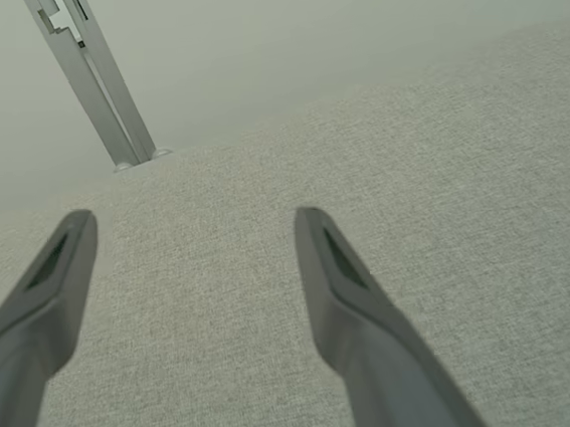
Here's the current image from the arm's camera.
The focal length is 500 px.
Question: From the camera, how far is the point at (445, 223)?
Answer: Approximately 29.4 centimeters.

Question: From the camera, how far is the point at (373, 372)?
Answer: Approximately 7.7 centimeters.

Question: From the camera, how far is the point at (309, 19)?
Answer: Approximately 71.1 centimeters.

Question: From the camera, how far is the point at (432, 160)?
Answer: Approximately 34.2 centimeters.

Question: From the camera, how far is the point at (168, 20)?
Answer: Approximately 67.1 centimeters.

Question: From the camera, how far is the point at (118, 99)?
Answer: Approximately 72.3 centimeters.

